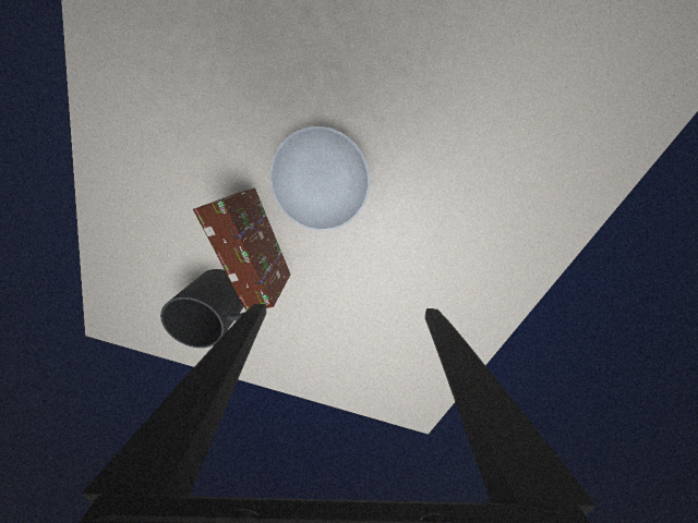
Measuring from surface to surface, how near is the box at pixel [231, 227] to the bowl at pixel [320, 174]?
3.0 cm.
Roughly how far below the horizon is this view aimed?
66°.
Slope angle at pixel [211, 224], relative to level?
0°.
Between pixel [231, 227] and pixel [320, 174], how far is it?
13.3 cm.
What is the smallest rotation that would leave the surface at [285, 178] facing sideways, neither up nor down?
51°.
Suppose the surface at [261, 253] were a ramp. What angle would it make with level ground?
90°.
